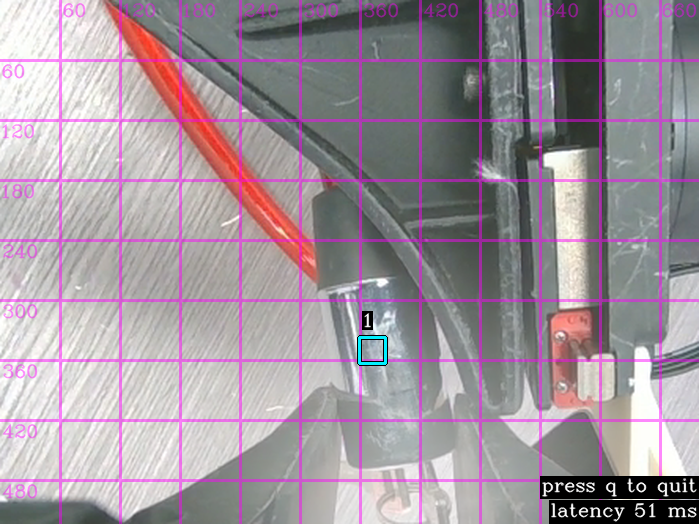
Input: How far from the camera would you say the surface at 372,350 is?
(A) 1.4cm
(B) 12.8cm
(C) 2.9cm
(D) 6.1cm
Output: (B) 12.8cm
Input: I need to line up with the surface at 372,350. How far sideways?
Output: Left: 0.5cm.
